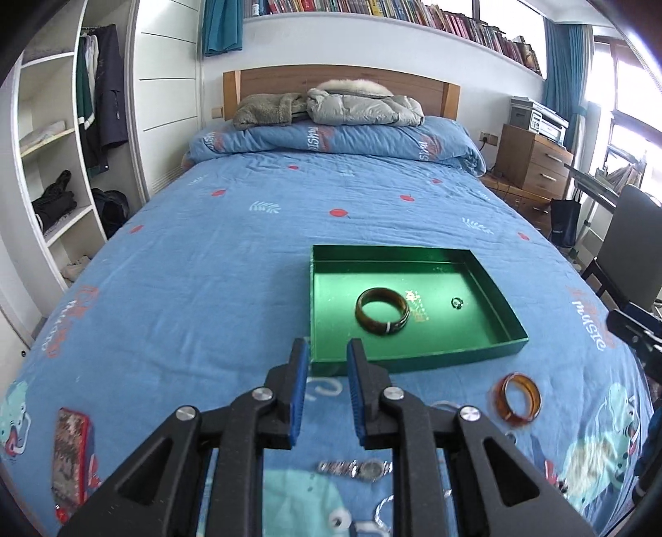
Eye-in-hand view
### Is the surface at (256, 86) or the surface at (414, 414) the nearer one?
the surface at (414, 414)

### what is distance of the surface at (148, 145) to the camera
That's 94.6 cm.

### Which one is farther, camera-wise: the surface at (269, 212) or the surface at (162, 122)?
The surface at (162, 122) is the more distant one.

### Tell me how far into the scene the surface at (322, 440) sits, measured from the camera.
21.2 cm.

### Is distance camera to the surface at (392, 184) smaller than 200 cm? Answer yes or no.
yes

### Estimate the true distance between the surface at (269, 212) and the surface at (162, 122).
Close to 115.8 cm.

